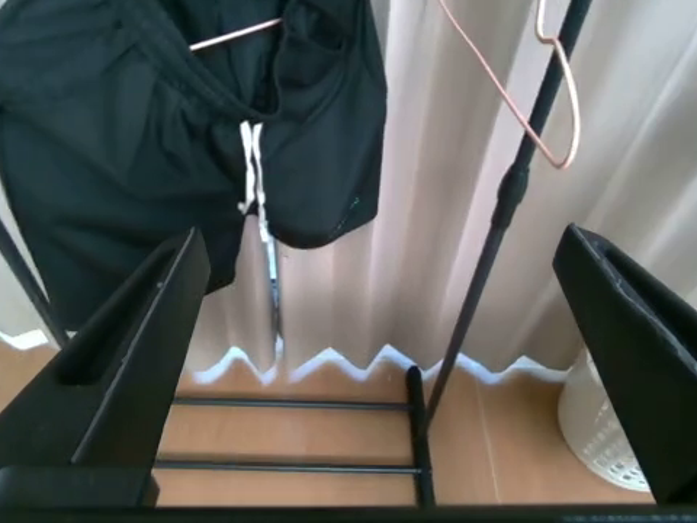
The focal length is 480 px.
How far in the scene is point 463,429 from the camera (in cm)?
126.9

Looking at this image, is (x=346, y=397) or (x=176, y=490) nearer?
(x=176, y=490)

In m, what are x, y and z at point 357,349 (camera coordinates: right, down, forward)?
(0.025, 0.234, 1.278)

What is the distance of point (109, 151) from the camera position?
17.19 inches

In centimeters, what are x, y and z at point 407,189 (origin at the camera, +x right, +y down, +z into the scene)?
(11.8, -14.5, 95.8)

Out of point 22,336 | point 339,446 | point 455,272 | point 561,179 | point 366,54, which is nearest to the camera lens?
point 366,54

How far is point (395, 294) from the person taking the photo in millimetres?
1198

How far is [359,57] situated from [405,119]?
176mm

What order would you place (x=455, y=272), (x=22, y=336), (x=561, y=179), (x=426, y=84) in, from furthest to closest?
1. (x=22, y=336)
2. (x=455, y=272)
3. (x=561, y=179)
4. (x=426, y=84)

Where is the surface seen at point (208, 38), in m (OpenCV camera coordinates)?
(-0.157, -0.250, 0.531)

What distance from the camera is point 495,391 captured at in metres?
1.355

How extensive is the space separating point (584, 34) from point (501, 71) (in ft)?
0.491

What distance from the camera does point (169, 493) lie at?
3.675 ft

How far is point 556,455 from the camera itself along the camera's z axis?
123.2 centimetres

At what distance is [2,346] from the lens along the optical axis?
1383 mm

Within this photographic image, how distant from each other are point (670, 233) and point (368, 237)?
0.622 meters

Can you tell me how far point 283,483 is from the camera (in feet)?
3.772

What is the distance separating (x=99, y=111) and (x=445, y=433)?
3.709 ft

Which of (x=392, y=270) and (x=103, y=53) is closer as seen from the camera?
(x=103, y=53)

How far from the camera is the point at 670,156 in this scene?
84.6 cm

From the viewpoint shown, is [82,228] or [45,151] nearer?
[45,151]

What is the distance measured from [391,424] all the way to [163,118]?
1.029 metres

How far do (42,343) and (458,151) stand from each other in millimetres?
1293
